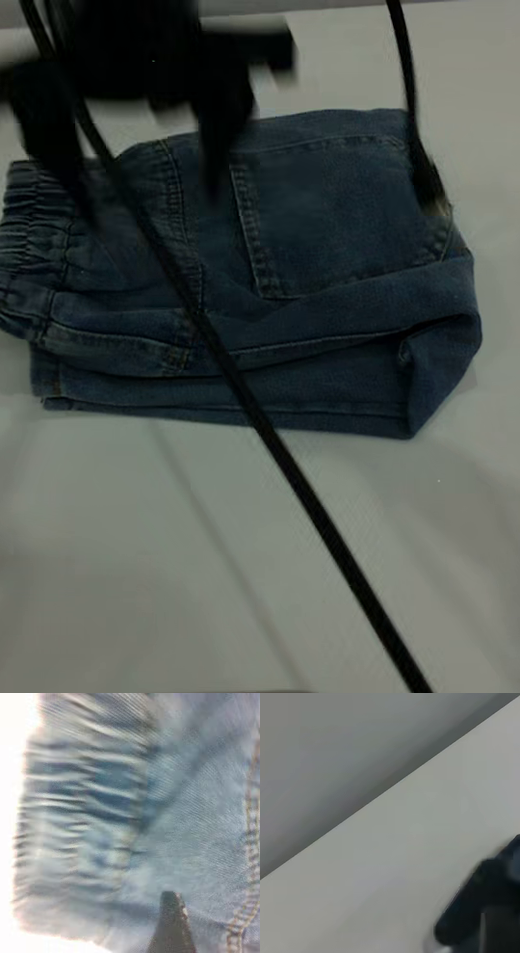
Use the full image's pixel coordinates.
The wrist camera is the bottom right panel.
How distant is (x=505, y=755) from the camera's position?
603 millimetres

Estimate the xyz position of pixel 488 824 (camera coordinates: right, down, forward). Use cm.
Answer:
(10.6, 0.2, 54.3)

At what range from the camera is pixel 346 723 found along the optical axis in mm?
517

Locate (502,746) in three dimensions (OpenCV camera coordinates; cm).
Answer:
(13.6, -9.3, 61.4)

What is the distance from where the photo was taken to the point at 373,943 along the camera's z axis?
0.49 meters

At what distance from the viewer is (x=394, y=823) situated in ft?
1.87

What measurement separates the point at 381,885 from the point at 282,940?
0.360ft

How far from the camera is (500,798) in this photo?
56.3 centimetres

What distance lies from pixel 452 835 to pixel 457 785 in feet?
0.24

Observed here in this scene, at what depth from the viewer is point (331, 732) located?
0.51 meters

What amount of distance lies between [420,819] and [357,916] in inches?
5.19

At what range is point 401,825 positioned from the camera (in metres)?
0.57

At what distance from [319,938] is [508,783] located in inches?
10.52

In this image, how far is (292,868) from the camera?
0.56 metres

